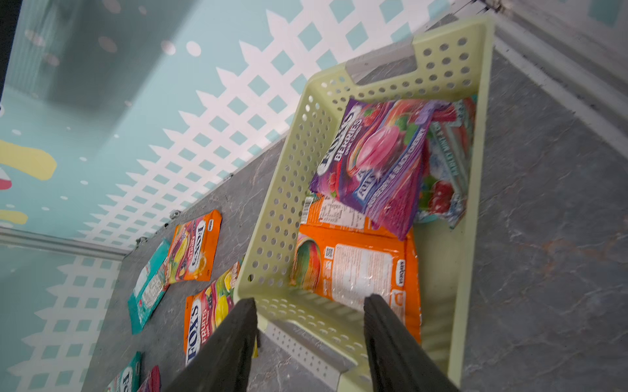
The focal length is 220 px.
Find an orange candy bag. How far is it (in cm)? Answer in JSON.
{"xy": [354, 262], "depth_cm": 23.1}
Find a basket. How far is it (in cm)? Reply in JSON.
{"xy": [452, 78], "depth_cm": 23.5}
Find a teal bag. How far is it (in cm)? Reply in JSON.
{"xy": [151, 286], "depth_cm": 51.9}
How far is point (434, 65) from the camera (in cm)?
23.6
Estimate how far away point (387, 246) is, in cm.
21.7
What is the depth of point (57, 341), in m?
0.640
